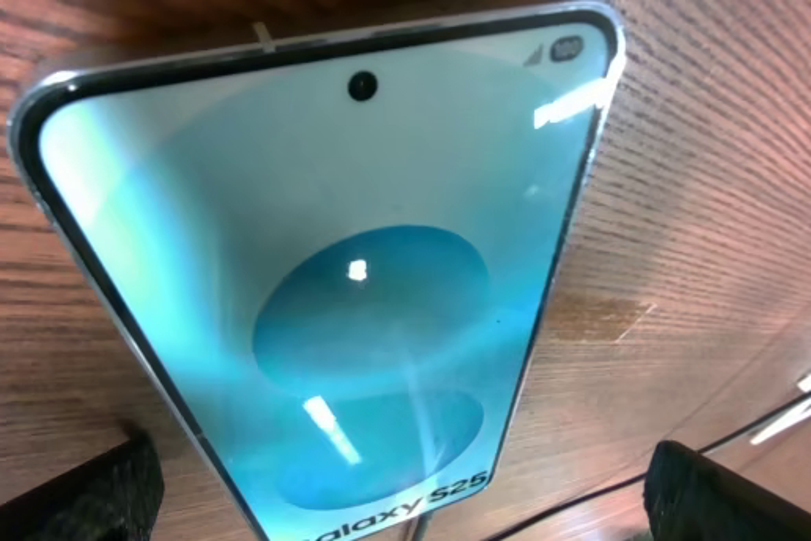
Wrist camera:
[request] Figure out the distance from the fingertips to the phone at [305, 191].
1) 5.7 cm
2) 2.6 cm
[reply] 1)
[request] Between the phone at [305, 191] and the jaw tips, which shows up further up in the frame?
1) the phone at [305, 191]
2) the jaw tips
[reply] 1)
